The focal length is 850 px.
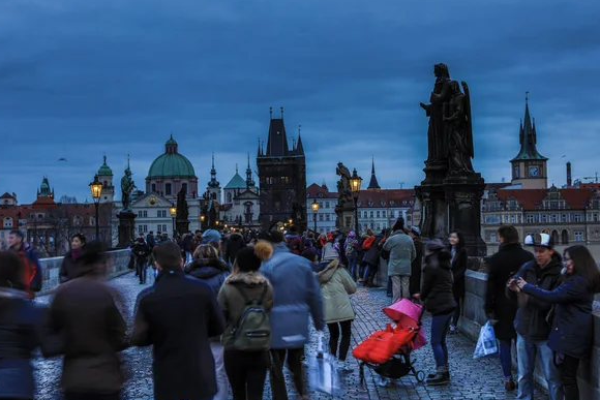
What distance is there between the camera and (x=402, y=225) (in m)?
16.6

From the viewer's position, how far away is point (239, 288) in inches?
276

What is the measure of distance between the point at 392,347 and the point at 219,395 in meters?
2.60

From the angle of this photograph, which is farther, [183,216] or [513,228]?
[183,216]

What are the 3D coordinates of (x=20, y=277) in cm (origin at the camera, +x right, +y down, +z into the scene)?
(-182, 51, 554)

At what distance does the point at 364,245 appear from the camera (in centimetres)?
2389

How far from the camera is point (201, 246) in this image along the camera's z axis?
8677 millimetres

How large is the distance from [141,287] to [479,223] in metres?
12.1

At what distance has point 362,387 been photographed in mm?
9625

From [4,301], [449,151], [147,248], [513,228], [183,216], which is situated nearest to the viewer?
[4,301]

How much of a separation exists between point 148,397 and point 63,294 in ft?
12.4

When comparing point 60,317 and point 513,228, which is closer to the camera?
point 60,317

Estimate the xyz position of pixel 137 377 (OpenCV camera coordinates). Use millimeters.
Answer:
(-1972, 2153, 10299)

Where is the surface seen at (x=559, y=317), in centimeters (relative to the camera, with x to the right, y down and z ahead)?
(216, 98, 711)

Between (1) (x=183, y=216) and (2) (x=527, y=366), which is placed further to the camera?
(1) (x=183, y=216)

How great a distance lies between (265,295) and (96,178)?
27678 mm

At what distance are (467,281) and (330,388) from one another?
536 cm

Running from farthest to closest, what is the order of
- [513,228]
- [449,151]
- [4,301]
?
1. [449,151]
2. [513,228]
3. [4,301]

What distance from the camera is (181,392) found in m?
5.81

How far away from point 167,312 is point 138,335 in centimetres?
26

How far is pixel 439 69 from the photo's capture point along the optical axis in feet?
56.6

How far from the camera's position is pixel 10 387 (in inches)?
204

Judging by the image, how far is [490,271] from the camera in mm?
8918
